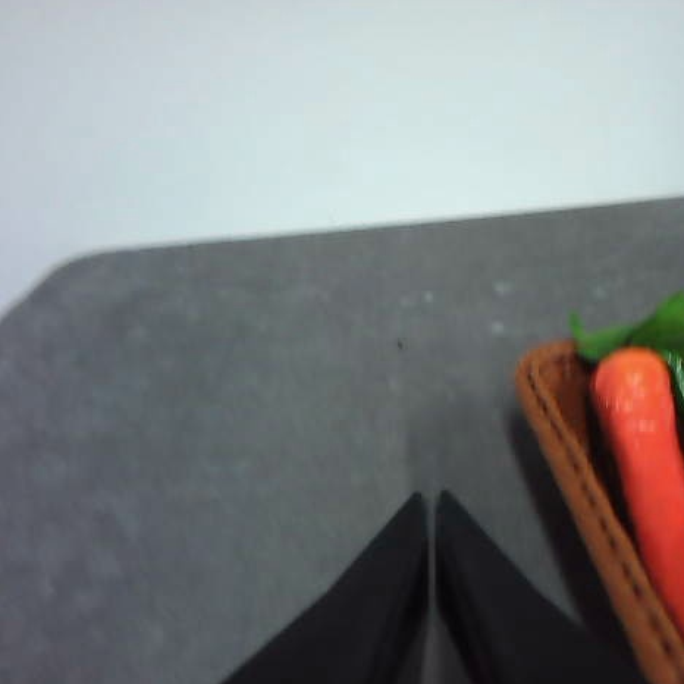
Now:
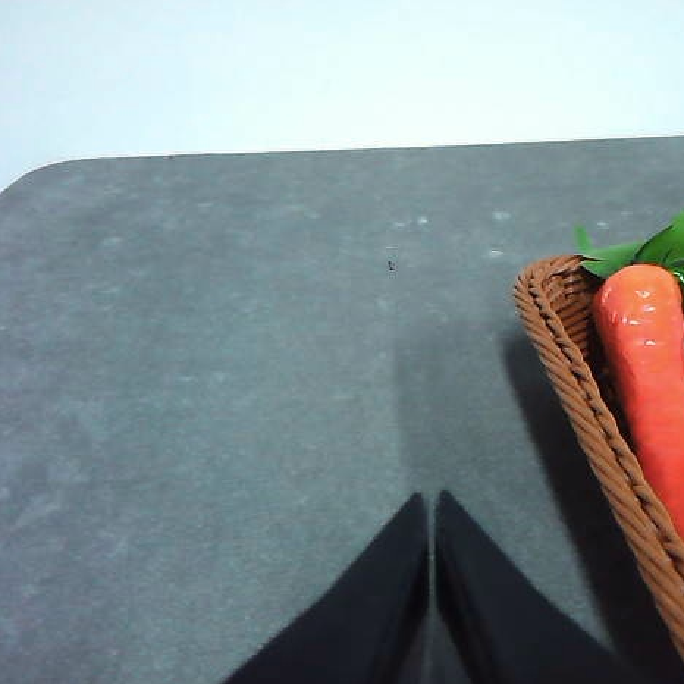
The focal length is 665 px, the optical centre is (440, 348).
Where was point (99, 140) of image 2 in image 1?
[122, 231]
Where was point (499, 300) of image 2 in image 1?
[503, 375]
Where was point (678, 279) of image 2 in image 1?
[666, 362]
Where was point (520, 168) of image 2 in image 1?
[520, 238]
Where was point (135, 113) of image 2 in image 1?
[156, 206]
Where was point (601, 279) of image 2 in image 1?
[594, 364]
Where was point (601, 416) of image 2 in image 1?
[596, 505]
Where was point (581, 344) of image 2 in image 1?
[579, 427]
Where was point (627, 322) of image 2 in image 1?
[619, 406]
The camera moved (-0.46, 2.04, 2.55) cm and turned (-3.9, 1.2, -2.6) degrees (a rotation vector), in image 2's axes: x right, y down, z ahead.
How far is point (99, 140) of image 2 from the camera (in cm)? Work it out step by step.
Match in image 1: (122, 231)
Lens distortion: small
With the camera's turn undone = (122, 231) rotated by (3.9, -1.2, 2.6) degrees = (107, 167)
Parallax in y = 167 − 140 = 27 px
Pixels from centre = 167 − 348 = -181 px
Depth = (focal length × move down − pixels from centre × move ahead) / parallax = (665 × 2.04 − (-181) × 2.55) / 27 = (1356.6 − (-461.55)) / 27 = 1818.15 / 27 = 67.3 cm
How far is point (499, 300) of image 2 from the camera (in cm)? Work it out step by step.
Match in image 1: (503, 375)
Lens distortion: small
With the camera's turn undone = (503, 375) rotated by (3.9, -1.2, 2.6) degrees = (489, 332)
Parallax in y = 332 − 300 = 32 px
Pixels from centre = 332 − 348 = -16 px
Depth = (focal length × move down − pixels from centre × move ahead) / parallax = (665 × 2.04 − (-16) × 2.55) / 32 = (1356.6 − (-40.8)) / 32 = 1397.4 / 32 = 43.7 cm
